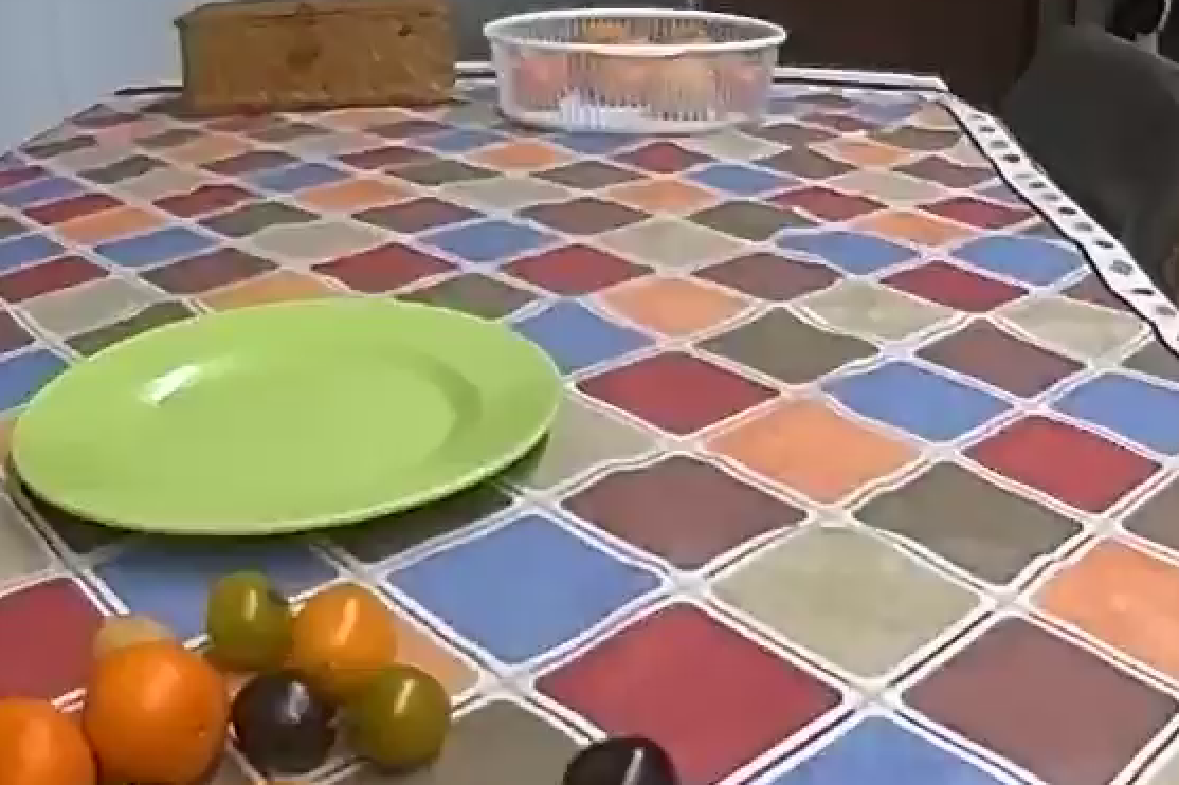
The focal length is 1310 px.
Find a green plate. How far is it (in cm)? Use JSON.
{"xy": [263, 420], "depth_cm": 53.3}
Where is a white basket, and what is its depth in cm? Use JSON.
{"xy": [591, 66], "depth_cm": 99.3}
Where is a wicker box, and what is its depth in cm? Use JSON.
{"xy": [379, 47], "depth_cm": 112.5}
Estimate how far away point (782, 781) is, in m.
0.34
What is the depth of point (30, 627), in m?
0.41
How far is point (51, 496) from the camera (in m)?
0.44
